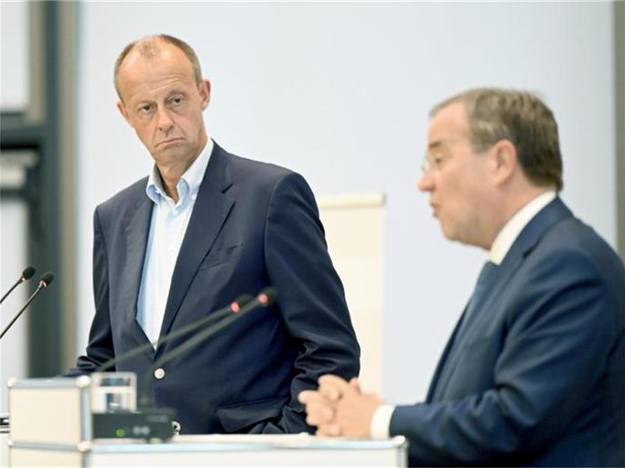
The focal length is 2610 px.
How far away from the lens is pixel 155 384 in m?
6.00

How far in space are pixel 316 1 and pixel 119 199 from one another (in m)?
4.84

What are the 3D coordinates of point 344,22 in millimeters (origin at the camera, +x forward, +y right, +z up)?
(11102, 136, 901)

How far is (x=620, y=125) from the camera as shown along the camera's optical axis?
10023mm

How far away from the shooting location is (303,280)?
595cm

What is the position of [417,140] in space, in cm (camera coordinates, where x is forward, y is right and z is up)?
(1083, 44, 39)

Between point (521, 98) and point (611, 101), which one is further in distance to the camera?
point (611, 101)

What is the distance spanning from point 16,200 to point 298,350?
6.42 meters

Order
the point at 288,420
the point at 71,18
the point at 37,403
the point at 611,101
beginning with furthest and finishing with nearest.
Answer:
the point at 71,18 > the point at 611,101 > the point at 288,420 > the point at 37,403

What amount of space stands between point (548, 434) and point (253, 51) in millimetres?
6881

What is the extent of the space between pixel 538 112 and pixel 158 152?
1.47 metres

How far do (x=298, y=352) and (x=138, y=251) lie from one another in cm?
53

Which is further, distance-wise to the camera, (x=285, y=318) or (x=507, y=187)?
(x=285, y=318)

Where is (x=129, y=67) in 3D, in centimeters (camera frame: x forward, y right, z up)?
(634, -44, 41)

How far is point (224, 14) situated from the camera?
1136 centimetres

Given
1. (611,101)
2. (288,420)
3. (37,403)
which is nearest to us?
(37,403)

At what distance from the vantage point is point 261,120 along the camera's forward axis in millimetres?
11070

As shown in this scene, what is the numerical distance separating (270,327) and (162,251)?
0.45 metres

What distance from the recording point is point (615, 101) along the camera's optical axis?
10133mm

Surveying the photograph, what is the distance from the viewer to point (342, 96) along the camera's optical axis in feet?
36.4

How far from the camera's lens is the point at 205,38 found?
11.3 meters

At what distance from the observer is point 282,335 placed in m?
6.04

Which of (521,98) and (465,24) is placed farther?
(465,24)
